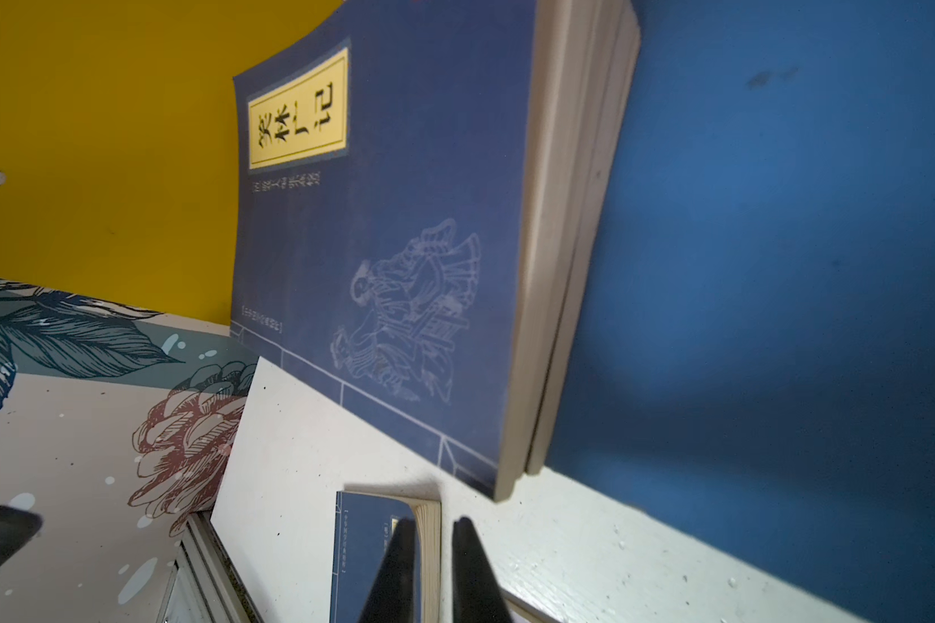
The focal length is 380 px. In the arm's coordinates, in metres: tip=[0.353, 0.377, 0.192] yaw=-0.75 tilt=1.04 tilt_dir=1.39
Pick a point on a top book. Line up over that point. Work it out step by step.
Top book: at (429, 125)
Going straight down, the gripper lands at: (503, 521)
Offset right in the image: about 0.018 m (measured parallel to the ground, though from here the point appears left of the landing spot)
Offset up in the image: about 0.096 m
Image right, in the arm's axes = (cos(yaw), sin(yaw)) = (cos(-0.75), sin(-0.75)) = (0.732, -0.682)
Image up, in the arm's axes = (-sin(yaw), cos(yaw)) = (0.682, 0.732)
Move = offset right * image right + offset up * image up = 0.018 * (0.732, -0.682) + 0.096 * (0.682, 0.732) = (0.079, 0.058) m
Goal = tip + move = (0.353, 0.377) + (0.079, 0.058) = (0.432, 0.435) m
Distance to move = sqrt(0.079^2 + 0.058^2) = 0.098 m
Already lined up (within 0.02 m)? 0.098 >= 0.02, so no
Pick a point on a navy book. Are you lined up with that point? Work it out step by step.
Navy book: at (368, 513)
Going straight down, the gripper lands at: (503, 521)
Offset right in the image: about -0.218 m
Offset up in the image: about -0.021 m (measured parallel to the ground, though from here the point appears above the landing spot)
Image right, in the arm's axes = (cos(yaw), sin(yaw)) = (cos(-0.75), sin(-0.75)) = (0.732, -0.682)
Image up, in the arm's axes = (-sin(yaw), cos(yaw)) = (0.682, 0.732)
Move = offset right * image right + offset up * image up = -0.218 * (0.732, -0.682) + (-0.021) * (0.682, 0.732) = (-0.174, 0.133) m
Goal = tip + move = (0.353, 0.377) + (-0.174, 0.133) = (0.179, 0.510) m
Distance to move = sqrt((-0.174)^2 + 0.133^2) = 0.219 m
Lined up (within 0.02 m)? 0.219 >= 0.02, so no
